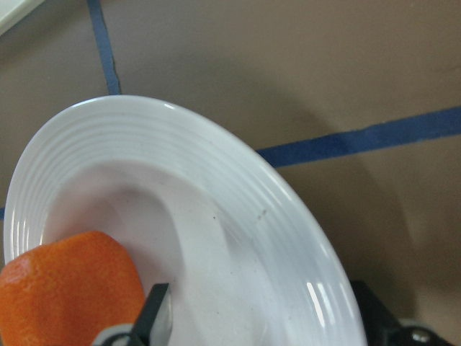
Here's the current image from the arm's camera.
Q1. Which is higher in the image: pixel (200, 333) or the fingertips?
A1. the fingertips

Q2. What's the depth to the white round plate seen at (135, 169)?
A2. 16.4 cm

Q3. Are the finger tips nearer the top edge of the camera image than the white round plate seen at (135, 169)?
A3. no

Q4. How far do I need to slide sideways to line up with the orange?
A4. left: 8.5 cm

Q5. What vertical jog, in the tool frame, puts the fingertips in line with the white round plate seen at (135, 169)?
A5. up: 5.9 cm

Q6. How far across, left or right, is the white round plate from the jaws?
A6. left: 5.9 cm

